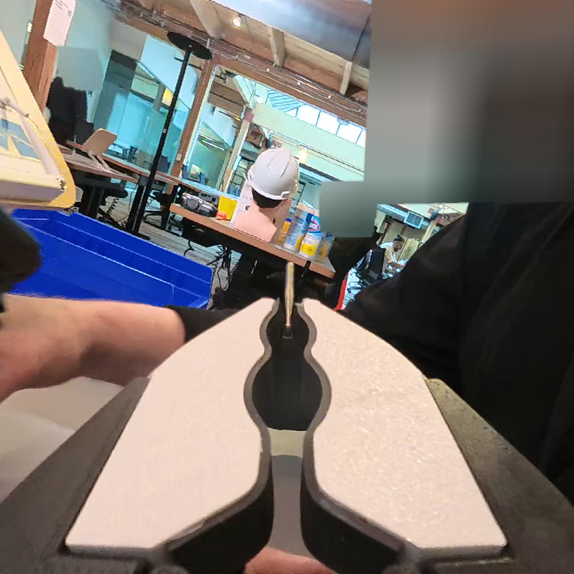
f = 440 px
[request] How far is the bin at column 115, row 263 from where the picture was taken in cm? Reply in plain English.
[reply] Approximately 54.7 cm.
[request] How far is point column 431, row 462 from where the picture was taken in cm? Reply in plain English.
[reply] Approximately 7.3 cm.
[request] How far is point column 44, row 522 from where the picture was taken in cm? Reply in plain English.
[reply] Approximately 6.2 cm.
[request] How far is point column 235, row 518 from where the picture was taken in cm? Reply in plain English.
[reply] Approximately 6.3 cm.
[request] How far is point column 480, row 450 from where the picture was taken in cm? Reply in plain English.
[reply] Approximately 7.5 cm.
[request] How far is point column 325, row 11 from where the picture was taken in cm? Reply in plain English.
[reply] Approximately 434.7 cm.
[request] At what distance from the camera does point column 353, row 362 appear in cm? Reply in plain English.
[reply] 9.8 cm from the camera.
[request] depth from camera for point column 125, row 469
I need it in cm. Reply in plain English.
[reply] Maybe 7.1 cm.
